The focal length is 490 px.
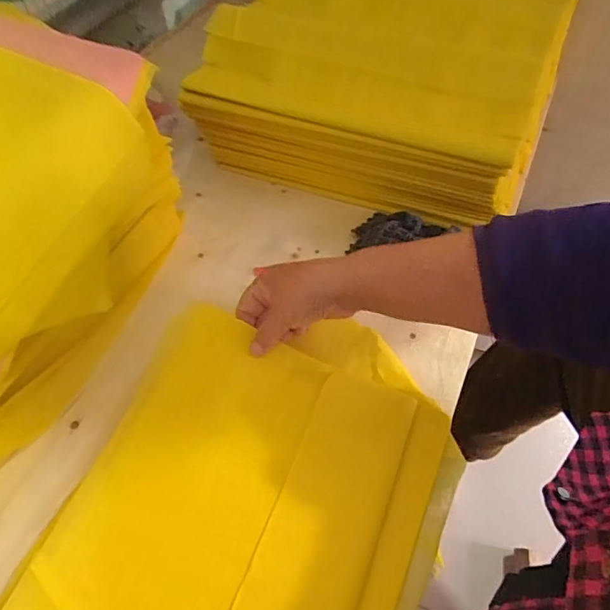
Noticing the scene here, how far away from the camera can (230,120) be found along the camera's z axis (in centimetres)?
55.8

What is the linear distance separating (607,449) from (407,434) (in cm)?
19.5

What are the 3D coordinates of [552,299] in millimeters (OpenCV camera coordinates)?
(174, -4, 337)

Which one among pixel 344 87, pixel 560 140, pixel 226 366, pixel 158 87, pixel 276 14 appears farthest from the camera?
pixel 560 140

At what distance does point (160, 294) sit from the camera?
53.2 centimetres

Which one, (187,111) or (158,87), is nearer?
(187,111)

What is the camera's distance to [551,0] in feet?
2.21

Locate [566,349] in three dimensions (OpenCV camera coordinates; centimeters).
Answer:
(18.9, 3.2, 34.5)

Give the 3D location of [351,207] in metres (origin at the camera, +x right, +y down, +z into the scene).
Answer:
(0.057, -0.118, 0.596)

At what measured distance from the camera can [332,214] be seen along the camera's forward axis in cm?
59.5

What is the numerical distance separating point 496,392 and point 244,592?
1.437 feet

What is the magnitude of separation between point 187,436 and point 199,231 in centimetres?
26.6

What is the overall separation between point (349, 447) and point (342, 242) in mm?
245

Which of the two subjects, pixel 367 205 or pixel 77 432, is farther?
pixel 367 205

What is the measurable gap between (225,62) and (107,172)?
0.25 m

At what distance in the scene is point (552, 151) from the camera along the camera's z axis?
2.809 ft

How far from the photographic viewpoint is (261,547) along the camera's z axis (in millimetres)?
376

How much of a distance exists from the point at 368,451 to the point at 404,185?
299 millimetres

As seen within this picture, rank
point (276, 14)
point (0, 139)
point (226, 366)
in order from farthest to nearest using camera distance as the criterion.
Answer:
point (276, 14) → point (226, 366) → point (0, 139)

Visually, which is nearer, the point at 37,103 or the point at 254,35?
the point at 37,103

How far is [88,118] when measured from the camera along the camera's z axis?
0.38m

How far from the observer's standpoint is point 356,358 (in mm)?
489

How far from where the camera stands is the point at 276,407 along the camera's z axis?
435mm
